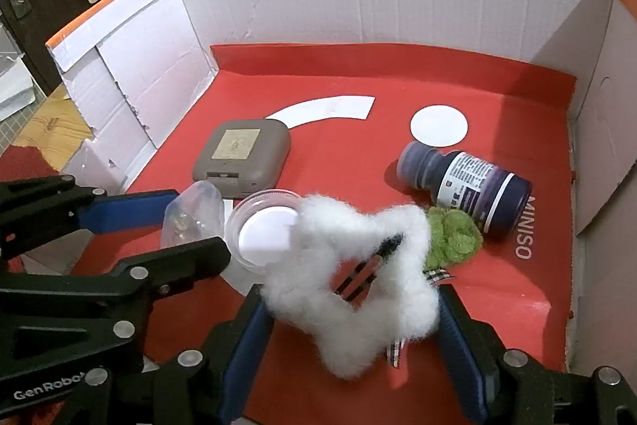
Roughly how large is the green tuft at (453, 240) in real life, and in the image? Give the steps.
True size ≈ 2.1 cm
Edge pixels: (452, 208), (454, 266)
Size in pixels = √((454 − 452)² + (266 − 208)²) = 58 px
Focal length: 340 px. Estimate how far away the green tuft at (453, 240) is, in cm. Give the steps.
Depth = focal length × true size ÷ size in pixels = 340 × 2.1 ÷ 58 = 12.3 cm
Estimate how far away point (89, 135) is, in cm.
16.3
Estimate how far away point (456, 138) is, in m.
0.17
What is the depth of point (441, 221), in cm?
12.4
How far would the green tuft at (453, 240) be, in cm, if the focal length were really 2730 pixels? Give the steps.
Depth = focal length × true size ÷ size in pixels = 2730 × 2.1 ÷ 58 = 98.8 cm
